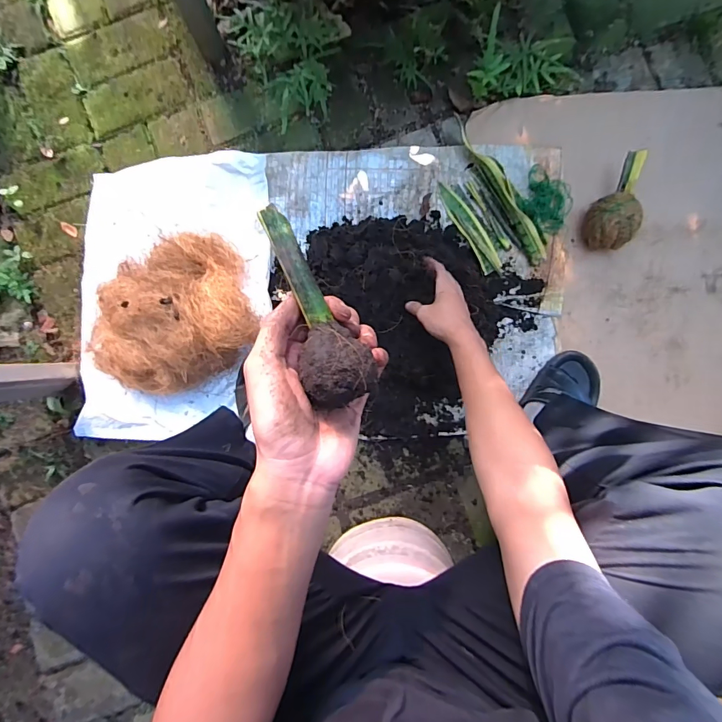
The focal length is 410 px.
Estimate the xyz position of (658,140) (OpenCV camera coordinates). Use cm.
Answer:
(54.9, -40.6, 75.9)

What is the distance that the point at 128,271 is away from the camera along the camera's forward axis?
73.6 cm

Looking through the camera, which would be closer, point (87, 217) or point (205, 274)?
point (205, 274)

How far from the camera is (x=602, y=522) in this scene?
0.353 meters

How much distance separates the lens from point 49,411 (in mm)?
791

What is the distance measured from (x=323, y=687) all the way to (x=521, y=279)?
678 millimetres

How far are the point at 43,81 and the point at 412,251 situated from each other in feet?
2.662

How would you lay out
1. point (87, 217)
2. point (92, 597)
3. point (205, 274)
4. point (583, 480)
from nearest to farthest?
1. point (92, 597)
2. point (583, 480)
3. point (205, 274)
4. point (87, 217)

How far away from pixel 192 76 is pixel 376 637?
99.5 cm

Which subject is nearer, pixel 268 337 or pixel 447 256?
pixel 268 337

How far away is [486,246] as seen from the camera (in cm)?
74.6

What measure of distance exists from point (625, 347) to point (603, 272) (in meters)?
0.146

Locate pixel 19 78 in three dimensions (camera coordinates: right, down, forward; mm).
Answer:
(-676, -557, 813)

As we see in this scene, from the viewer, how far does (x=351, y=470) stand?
77.3 centimetres

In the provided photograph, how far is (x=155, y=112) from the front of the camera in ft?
2.669

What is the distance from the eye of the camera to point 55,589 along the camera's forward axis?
0.833ft

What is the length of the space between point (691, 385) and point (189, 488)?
853mm

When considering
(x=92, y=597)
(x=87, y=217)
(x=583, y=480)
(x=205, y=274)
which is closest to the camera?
(x=92, y=597)

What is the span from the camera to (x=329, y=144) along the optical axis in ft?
2.608

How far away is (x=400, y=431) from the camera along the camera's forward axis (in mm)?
761

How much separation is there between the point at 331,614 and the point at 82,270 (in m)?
0.753

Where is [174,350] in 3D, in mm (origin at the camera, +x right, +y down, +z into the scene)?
(-309, -17, 682)

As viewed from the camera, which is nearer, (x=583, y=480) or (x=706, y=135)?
(x=583, y=480)
